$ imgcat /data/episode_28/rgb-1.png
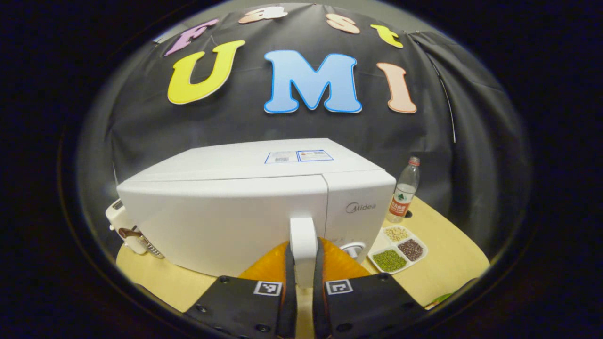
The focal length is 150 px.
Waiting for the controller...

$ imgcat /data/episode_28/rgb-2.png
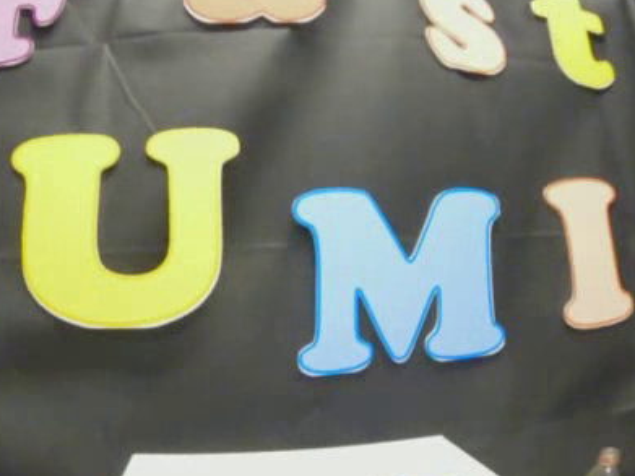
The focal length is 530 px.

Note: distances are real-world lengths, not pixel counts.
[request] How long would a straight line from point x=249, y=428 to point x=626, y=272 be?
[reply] 78.0 cm.
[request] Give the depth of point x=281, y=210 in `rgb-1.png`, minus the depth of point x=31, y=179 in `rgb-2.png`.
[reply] -55.5 cm.
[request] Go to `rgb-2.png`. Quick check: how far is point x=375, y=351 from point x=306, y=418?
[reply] 15.6 cm.
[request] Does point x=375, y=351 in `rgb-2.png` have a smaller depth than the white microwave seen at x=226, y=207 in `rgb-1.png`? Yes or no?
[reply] No.
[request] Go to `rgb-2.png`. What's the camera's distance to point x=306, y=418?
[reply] 73.1 cm.
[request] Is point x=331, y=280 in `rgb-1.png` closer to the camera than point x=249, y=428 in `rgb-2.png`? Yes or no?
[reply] Yes.
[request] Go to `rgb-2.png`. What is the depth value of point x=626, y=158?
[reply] 96.4 cm.
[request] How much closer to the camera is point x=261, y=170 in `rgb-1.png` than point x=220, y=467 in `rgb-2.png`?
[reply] 41.9 cm.
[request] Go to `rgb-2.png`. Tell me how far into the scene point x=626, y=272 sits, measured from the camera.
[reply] 90.3 cm.
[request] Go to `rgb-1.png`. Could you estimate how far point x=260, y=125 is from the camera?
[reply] 46.2 cm.
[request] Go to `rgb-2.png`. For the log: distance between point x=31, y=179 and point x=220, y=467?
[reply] 53.7 cm.
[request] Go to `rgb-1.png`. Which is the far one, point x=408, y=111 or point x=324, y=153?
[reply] Point x=408, y=111.
